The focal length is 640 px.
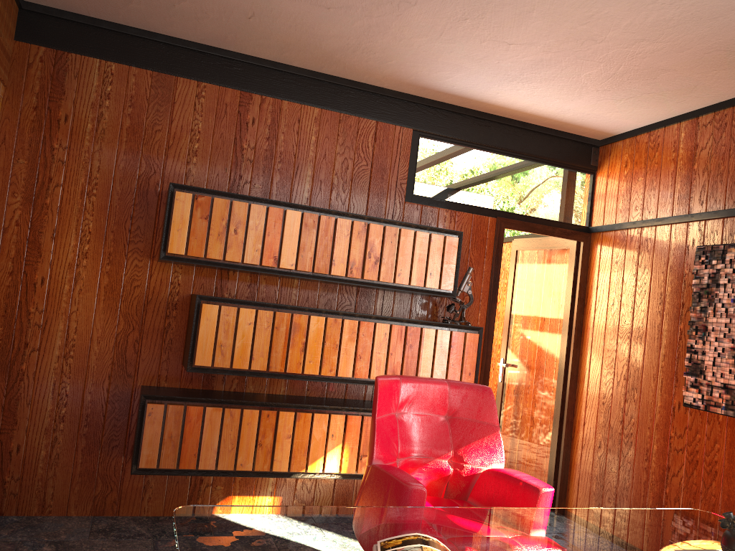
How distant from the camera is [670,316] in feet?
12.0

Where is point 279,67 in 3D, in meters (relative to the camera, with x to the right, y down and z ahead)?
(-0.50, -1.19, 3.65)

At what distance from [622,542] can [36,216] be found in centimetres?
300

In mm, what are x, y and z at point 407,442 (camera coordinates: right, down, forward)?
(170, 712, 2715)

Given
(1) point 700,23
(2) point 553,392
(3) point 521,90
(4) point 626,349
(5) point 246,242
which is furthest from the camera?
(2) point 553,392

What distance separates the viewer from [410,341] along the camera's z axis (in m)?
3.58

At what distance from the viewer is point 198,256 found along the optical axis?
319 cm

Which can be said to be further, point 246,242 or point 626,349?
point 626,349

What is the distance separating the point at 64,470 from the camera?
3264 mm

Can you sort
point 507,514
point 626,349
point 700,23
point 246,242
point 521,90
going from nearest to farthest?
point 507,514, point 700,23, point 246,242, point 521,90, point 626,349

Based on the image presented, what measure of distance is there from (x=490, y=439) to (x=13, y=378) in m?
2.36

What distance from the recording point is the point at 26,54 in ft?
10.6

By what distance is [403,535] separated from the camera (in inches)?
62.3

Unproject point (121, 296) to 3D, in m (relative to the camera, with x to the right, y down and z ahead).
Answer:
(-1.30, 0.11, 3.37)

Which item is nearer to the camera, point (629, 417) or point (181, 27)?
point (181, 27)

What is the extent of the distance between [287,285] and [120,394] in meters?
1.06

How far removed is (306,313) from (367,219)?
63cm

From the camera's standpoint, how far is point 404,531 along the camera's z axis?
1730 millimetres

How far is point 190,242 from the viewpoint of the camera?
3.18 metres

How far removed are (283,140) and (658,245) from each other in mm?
2305

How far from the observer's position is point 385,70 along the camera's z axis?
141 inches

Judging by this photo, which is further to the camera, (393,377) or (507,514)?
(393,377)

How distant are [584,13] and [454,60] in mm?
793
